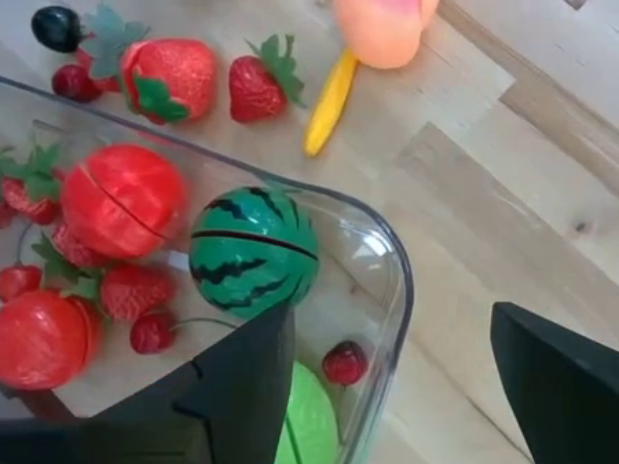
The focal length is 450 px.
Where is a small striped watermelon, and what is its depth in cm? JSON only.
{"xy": [252, 237], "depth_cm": 19.0}
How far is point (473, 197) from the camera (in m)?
0.232
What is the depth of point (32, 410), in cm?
27.6
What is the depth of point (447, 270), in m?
0.235
